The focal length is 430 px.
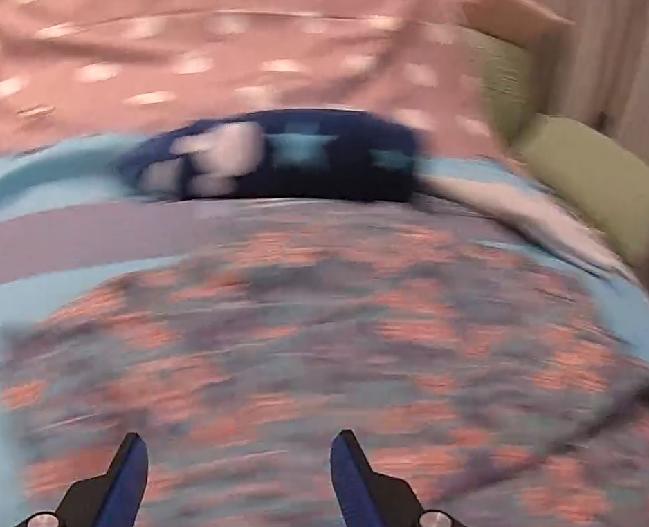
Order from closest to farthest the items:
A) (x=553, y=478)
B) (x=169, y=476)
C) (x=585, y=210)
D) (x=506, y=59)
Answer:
(x=169, y=476), (x=553, y=478), (x=585, y=210), (x=506, y=59)

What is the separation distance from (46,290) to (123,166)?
0.887 ft

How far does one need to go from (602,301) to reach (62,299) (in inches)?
19.54

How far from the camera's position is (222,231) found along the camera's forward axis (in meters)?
0.317

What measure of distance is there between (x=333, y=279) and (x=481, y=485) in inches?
6.32

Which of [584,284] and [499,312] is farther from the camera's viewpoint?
[584,284]

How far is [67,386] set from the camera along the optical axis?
17.4 cm

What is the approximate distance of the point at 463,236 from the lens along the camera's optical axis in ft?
1.345

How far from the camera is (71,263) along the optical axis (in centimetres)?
27.2

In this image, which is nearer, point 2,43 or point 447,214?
point 447,214

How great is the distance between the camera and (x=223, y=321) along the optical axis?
9.36 inches

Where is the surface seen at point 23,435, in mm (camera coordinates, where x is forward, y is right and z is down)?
(146, -135, 75)

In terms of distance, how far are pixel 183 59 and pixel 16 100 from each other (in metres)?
0.359

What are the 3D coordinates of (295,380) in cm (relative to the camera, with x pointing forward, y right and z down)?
(21.5, -1.4, 6.0)

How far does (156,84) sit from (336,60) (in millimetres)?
431

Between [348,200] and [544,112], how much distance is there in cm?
133.4

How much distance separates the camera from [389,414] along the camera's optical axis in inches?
8.20

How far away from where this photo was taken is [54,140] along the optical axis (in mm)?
548

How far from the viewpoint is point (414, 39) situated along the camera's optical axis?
1061 millimetres

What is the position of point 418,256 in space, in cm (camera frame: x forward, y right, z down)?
(34.0, 7.6, -0.7)

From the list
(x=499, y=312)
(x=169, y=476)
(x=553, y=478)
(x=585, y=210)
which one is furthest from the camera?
(x=585, y=210)

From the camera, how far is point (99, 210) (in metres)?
0.357

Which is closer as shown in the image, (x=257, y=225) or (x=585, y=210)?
(x=257, y=225)
